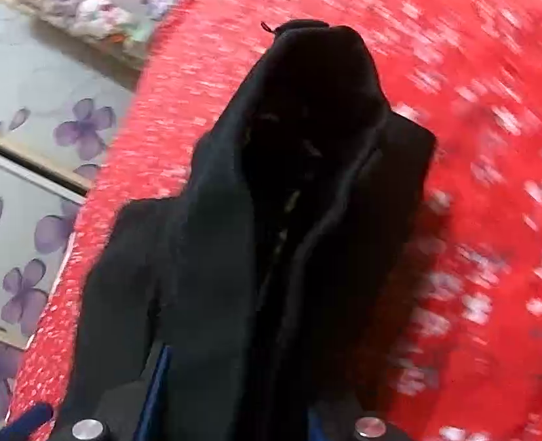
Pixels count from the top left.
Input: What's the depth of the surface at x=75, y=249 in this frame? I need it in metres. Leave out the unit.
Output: 0.695
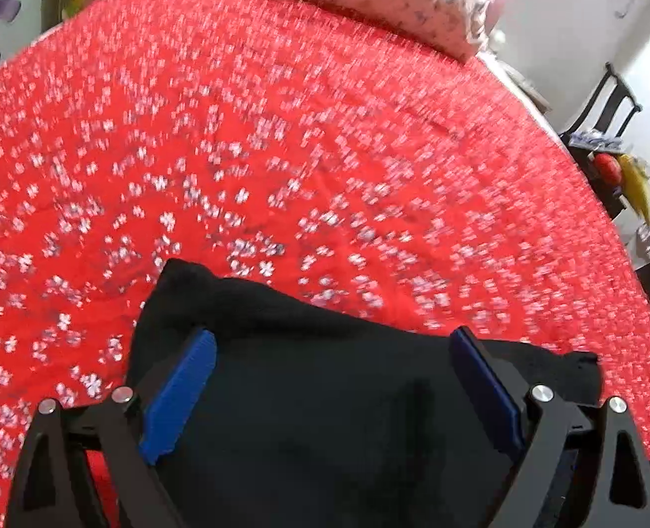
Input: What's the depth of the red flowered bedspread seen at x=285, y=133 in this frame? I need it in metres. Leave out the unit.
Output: 0.268
